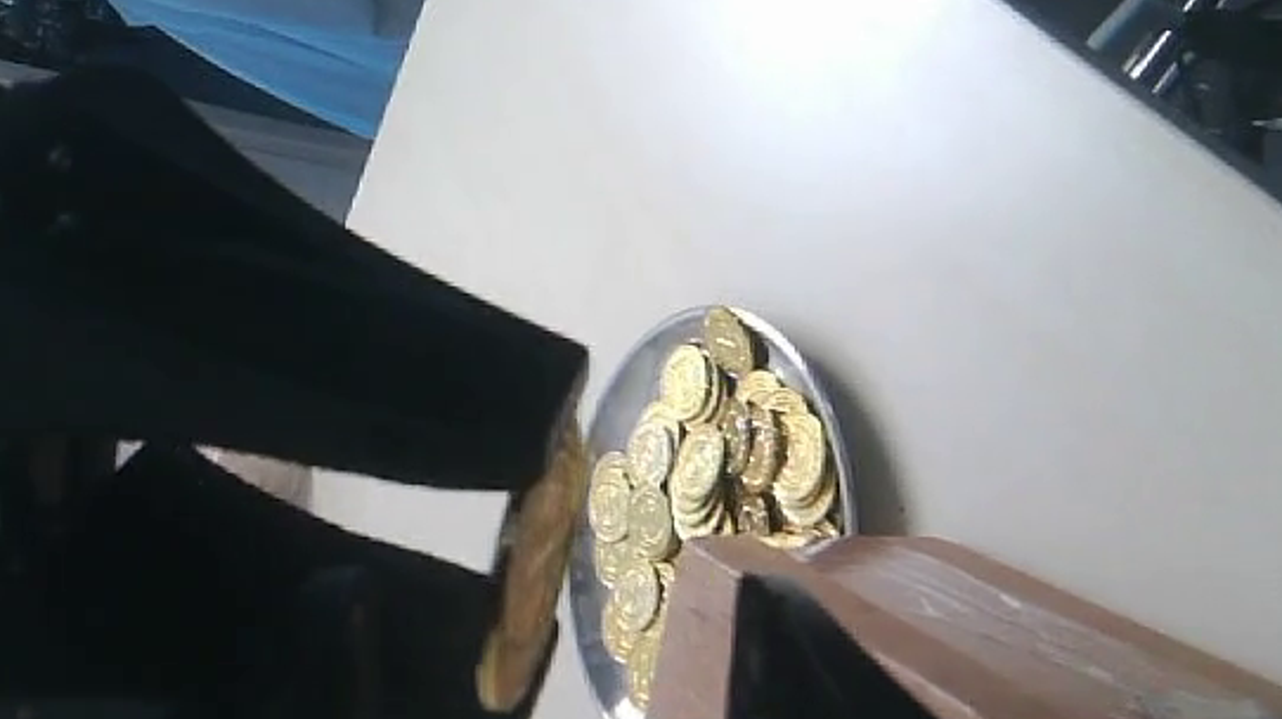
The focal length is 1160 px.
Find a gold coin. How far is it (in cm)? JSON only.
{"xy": [729, 341], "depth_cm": 49.0}
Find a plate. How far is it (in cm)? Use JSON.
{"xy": [630, 393], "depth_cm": 56.2}
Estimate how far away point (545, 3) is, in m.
0.728
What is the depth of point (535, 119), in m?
0.716
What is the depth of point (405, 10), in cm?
202.7
